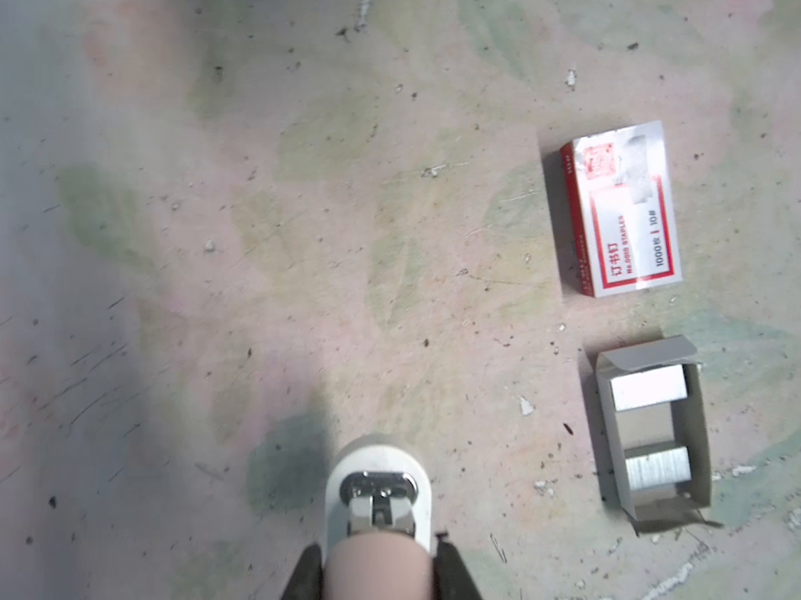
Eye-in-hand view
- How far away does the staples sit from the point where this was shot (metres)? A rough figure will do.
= 0.17
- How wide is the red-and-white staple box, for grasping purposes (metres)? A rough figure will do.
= 0.03
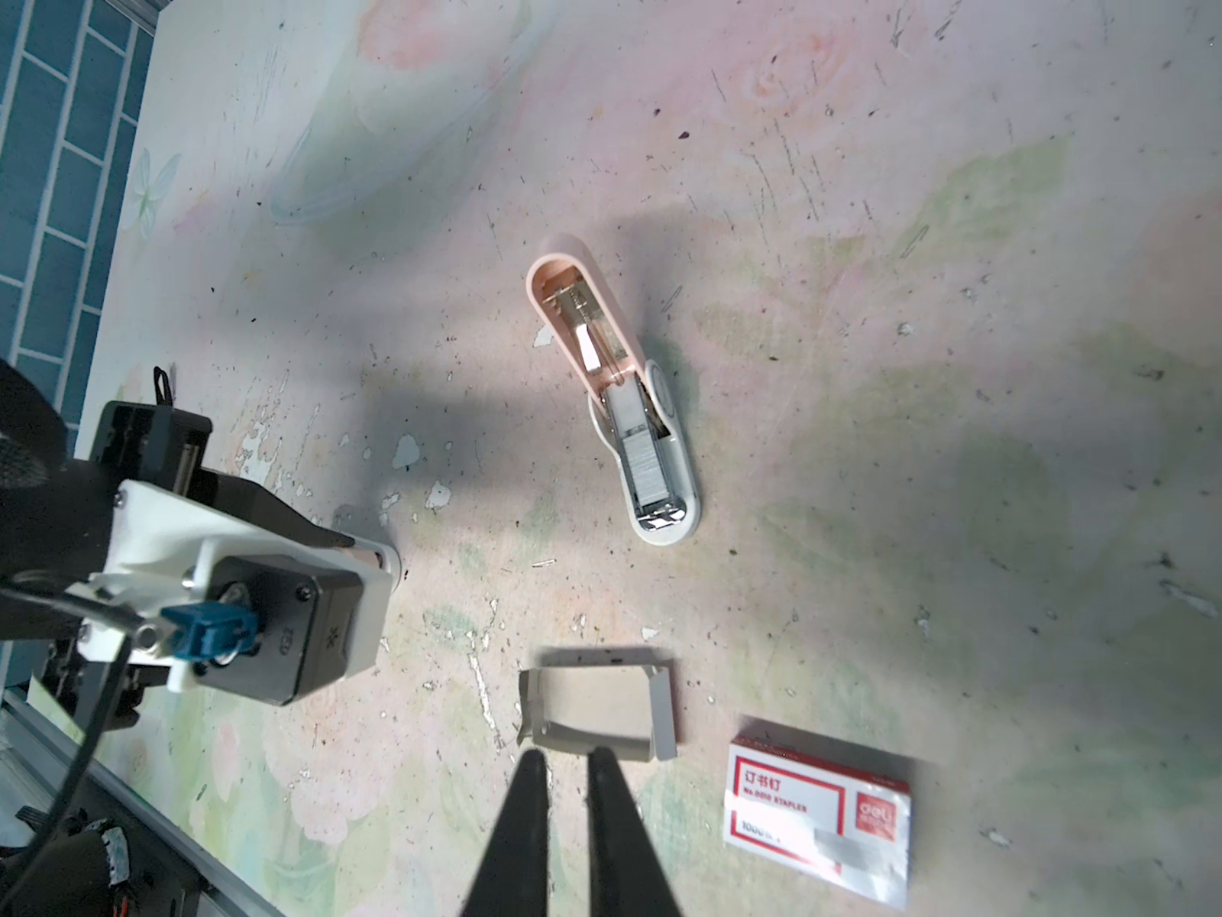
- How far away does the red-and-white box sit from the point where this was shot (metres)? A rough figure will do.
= 0.16
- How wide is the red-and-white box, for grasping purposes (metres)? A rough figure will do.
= 0.03
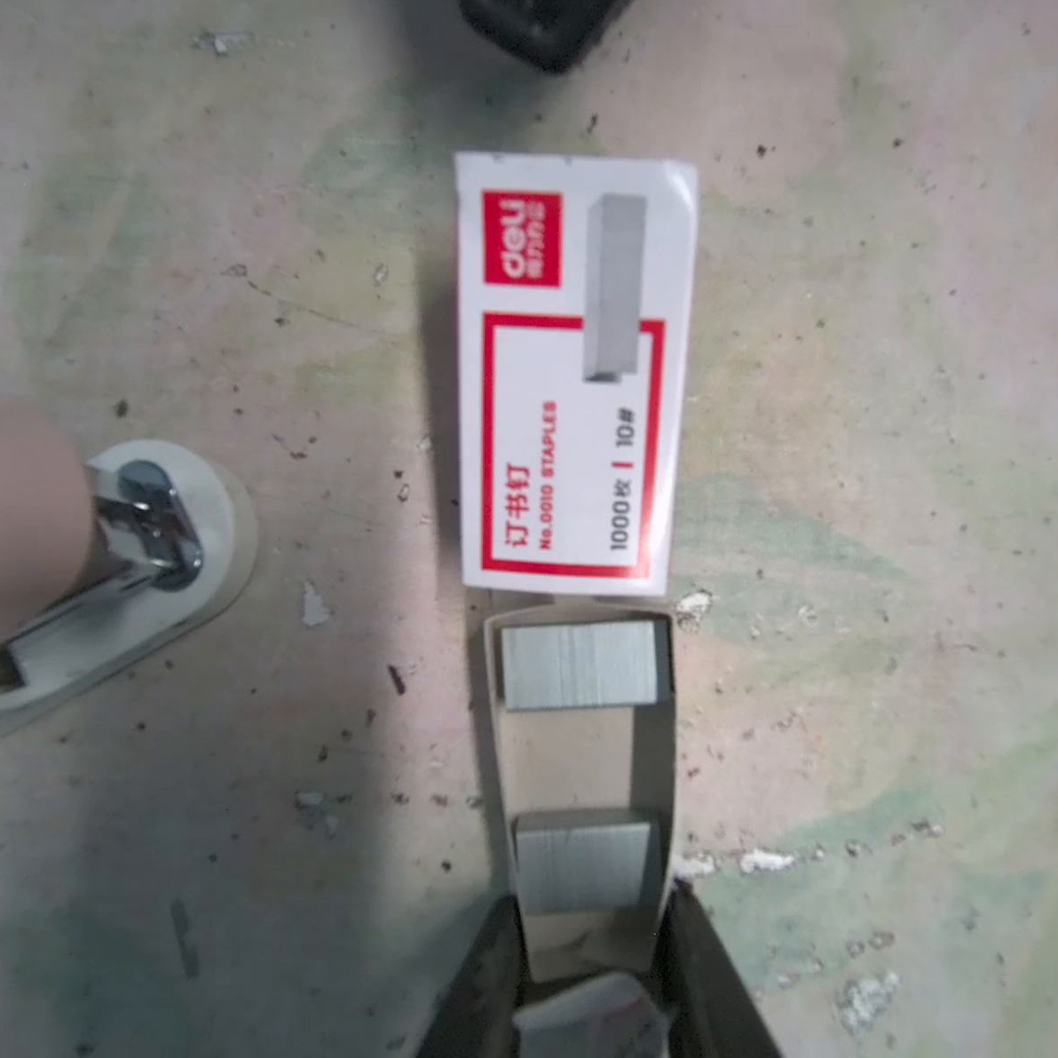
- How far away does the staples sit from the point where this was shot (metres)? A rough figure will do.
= 0.09
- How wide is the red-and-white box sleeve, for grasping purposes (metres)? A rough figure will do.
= 0.03
